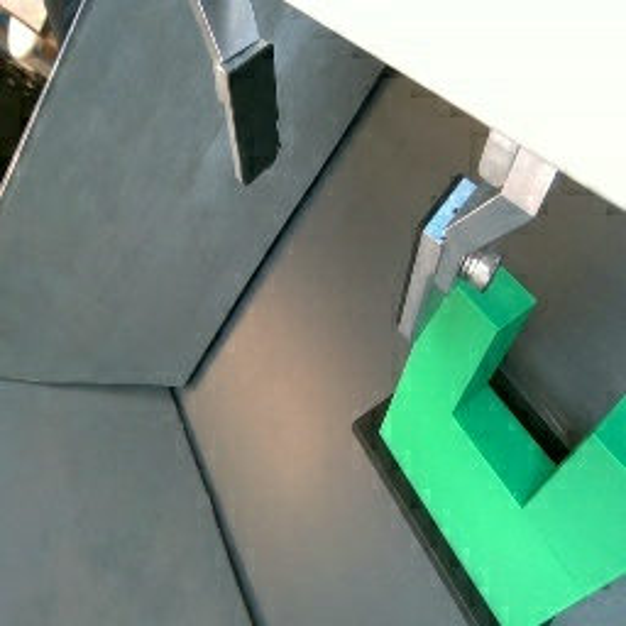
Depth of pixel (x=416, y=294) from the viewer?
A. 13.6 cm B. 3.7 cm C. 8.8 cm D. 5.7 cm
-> A
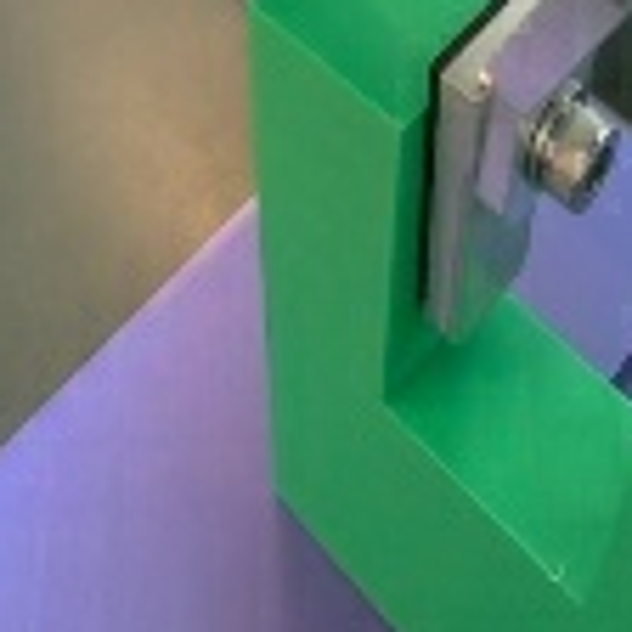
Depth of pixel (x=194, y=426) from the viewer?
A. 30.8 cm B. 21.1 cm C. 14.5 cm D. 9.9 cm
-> B
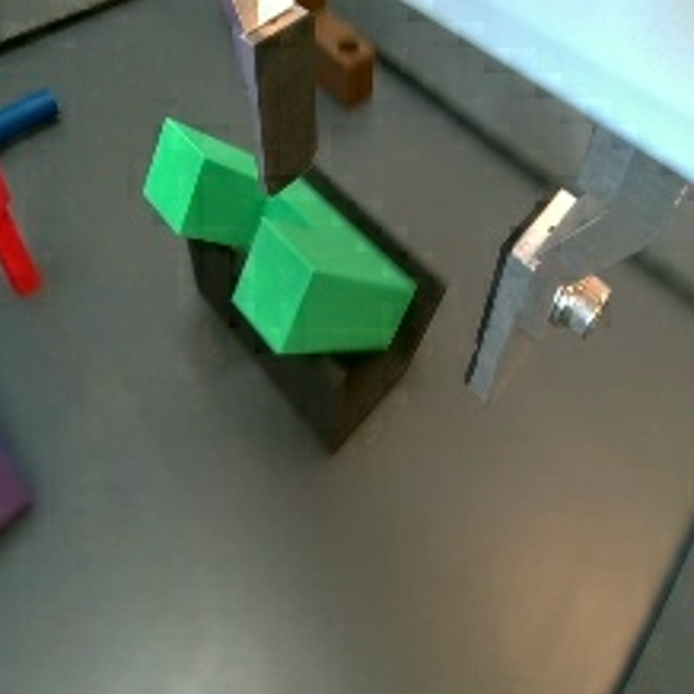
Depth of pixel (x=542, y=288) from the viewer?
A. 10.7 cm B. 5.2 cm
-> A
